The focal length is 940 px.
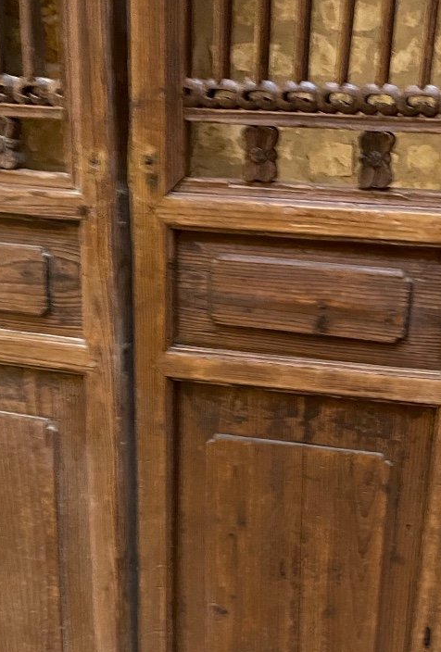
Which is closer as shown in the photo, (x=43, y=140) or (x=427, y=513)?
(x=427, y=513)

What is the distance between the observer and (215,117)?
112 cm

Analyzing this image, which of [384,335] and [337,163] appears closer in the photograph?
[384,335]

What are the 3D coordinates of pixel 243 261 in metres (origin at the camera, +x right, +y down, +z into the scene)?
(0.03, -0.08, 1.14)

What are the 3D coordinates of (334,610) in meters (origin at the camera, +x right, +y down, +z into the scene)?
(0.15, 0.38, 1.24)

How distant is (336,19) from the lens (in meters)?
2.21

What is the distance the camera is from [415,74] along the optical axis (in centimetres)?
231

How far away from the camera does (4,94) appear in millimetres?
1150

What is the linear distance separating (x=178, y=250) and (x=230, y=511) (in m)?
0.35

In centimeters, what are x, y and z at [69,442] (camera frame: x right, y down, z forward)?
(-20, 16, 125)

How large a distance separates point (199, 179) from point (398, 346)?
0.31 metres

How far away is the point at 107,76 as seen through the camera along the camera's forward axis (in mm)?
1102

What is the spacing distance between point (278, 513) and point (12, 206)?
518mm

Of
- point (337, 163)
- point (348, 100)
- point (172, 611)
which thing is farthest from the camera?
point (337, 163)

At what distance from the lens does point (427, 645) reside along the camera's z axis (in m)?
1.21

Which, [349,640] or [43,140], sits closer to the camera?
[349,640]

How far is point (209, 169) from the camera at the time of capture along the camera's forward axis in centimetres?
206

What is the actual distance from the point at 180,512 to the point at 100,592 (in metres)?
0.17

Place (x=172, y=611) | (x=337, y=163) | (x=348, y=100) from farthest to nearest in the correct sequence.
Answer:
(x=337, y=163)
(x=172, y=611)
(x=348, y=100)

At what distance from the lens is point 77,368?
1.20 meters

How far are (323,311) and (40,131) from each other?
0.59m

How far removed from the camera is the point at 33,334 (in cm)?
121

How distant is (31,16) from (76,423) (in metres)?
0.51
